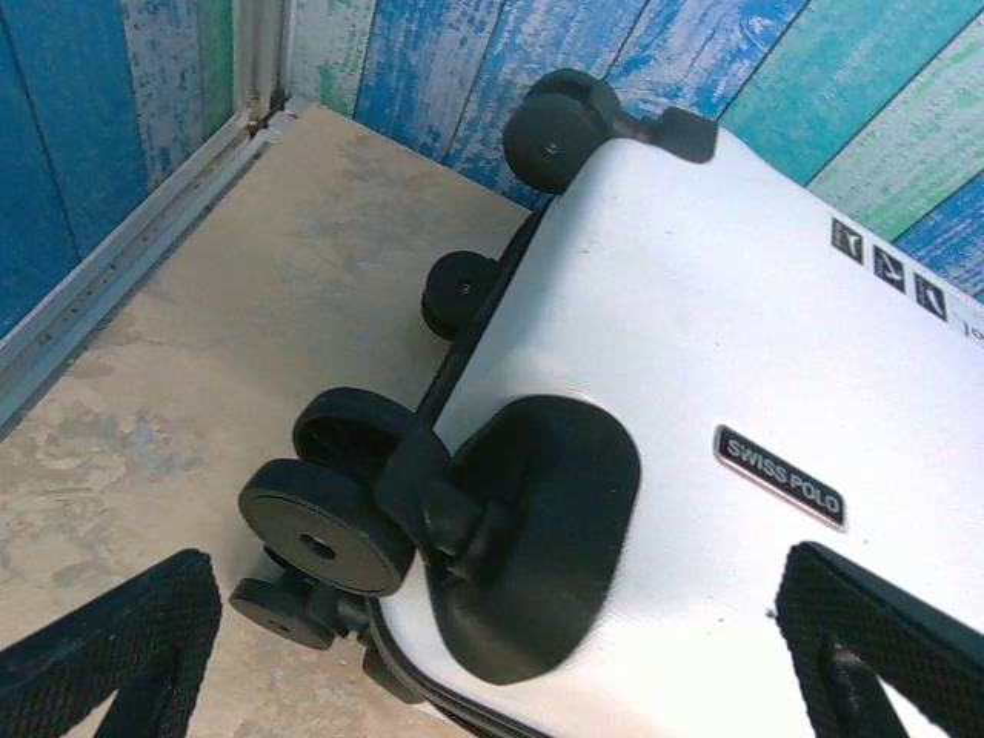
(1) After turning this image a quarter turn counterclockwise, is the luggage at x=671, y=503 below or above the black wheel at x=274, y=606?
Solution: above
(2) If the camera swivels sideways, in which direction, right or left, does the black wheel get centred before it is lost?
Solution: left
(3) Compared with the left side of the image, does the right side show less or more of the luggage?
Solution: more
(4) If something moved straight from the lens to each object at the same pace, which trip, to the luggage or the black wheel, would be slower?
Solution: the black wheel
